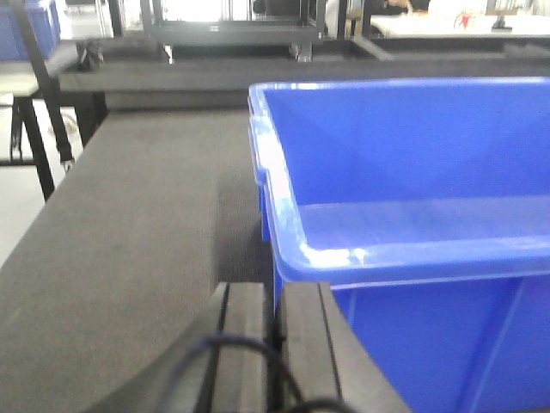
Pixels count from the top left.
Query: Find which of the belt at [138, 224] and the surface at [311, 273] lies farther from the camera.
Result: The belt at [138, 224]
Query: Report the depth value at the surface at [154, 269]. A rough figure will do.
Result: 474mm
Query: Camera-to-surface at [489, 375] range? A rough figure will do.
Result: 281mm
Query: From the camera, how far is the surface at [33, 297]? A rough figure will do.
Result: 441mm
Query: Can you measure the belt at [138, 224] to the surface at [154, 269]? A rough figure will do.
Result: 105mm
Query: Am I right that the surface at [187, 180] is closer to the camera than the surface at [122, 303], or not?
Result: Nope
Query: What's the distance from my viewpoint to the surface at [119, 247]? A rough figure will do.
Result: 515mm
